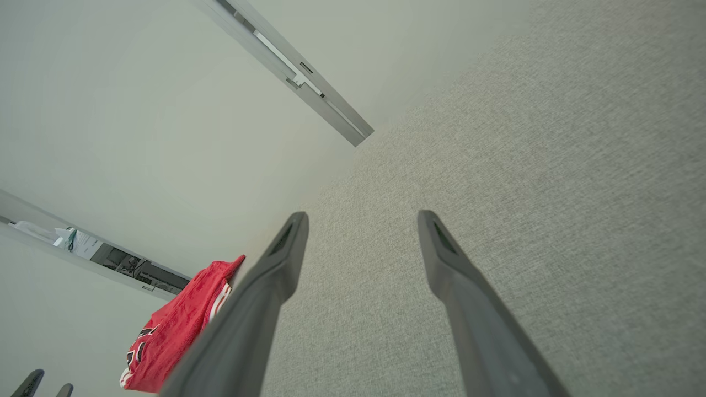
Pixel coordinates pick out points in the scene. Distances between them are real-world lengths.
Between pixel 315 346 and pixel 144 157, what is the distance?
2.899 feet

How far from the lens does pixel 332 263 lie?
0.990 ft

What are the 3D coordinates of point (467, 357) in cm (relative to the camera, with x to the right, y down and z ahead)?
(2.8, 3.9, 6.6)

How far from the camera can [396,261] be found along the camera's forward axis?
0.24 metres

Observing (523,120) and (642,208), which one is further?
(523,120)

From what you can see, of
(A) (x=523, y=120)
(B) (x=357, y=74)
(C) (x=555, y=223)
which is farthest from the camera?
(B) (x=357, y=74)

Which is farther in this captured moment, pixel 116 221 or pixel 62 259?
pixel 116 221

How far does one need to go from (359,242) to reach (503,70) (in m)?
0.23

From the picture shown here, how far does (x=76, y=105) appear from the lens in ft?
2.36

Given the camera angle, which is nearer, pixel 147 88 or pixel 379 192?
pixel 379 192

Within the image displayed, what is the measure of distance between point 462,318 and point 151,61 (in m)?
0.87

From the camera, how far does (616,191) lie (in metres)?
0.15

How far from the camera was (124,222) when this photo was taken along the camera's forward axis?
1006mm

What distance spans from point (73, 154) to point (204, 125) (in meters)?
0.47

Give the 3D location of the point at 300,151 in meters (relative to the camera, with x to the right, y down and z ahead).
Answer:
(-0.159, -0.140, 0.820)

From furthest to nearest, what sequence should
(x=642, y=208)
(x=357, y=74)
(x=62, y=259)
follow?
(x=62, y=259) > (x=357, y=74) > (x=642, y=208)

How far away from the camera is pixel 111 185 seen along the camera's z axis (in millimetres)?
896

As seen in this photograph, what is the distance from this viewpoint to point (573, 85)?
0.21 metres

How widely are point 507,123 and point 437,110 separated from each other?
0.363ft

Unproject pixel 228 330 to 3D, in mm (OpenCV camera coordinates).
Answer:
(-29, 30, 62)

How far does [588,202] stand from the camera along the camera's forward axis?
6.13 inches

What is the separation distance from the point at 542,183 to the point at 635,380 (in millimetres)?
114

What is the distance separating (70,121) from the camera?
74.7 centimetres
